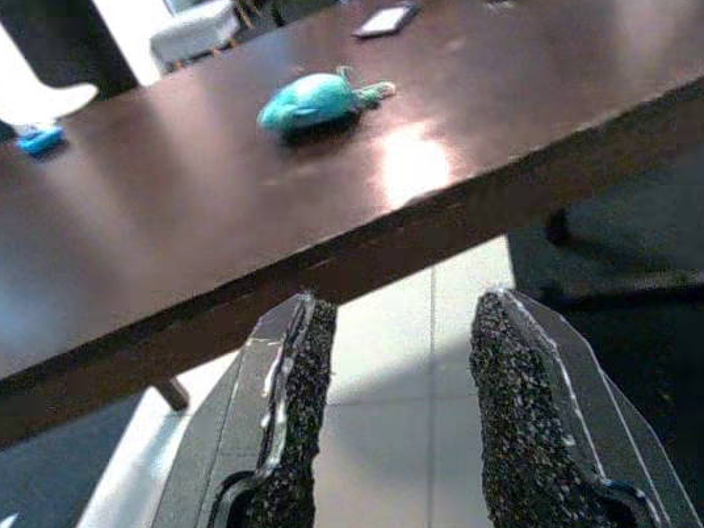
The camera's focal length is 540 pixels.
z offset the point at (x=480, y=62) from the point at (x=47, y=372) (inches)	5.2
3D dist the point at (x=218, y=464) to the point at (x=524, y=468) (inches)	1.7
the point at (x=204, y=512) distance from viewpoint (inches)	2.5
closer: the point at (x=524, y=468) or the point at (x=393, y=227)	point at (x=524, y=468)
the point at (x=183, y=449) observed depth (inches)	2.8
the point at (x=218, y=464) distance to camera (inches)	2.7
